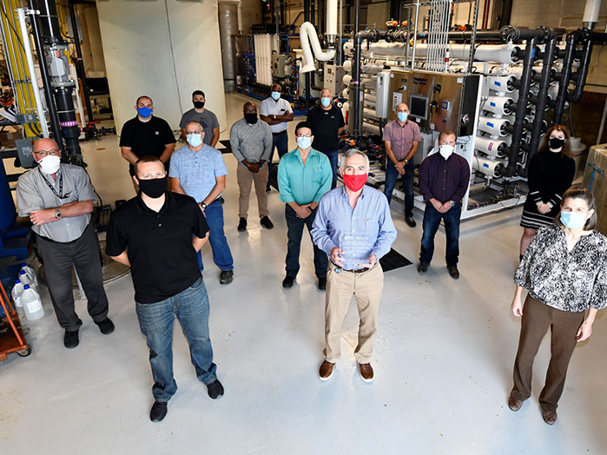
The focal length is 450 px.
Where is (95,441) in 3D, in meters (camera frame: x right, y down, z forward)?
(-1.35, 1.38, 2.92)

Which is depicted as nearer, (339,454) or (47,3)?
(339,454)

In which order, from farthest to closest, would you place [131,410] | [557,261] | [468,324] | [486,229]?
[486,229]
[468,324]
[131,410]
[557,261]

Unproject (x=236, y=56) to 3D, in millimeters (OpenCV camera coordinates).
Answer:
(-2974, -7611, 19953)

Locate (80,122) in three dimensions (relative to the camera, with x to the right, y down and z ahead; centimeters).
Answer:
(-568, -267, 1151)

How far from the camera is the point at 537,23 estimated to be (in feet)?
28.8

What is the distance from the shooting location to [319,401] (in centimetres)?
318

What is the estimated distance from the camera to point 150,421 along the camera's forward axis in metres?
3.05

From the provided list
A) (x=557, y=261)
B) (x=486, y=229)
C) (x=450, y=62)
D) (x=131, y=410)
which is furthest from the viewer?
(x=450, y=62)

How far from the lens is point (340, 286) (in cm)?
308

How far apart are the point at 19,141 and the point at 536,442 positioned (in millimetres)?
4871

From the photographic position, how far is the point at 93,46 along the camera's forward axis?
16064 mm

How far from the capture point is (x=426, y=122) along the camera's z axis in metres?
6.33

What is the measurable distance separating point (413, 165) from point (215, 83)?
24.2 feet

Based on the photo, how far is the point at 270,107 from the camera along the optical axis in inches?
284

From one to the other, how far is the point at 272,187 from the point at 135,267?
5.08 metres

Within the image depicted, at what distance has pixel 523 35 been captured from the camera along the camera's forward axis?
5.97 meters

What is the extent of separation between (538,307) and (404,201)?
13.5 ft

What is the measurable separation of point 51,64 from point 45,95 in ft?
1.07

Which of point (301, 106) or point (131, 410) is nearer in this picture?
point (131, 410)

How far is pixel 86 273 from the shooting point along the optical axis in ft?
12.5

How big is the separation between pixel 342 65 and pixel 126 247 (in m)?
9.45

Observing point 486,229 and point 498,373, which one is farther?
point 486,229
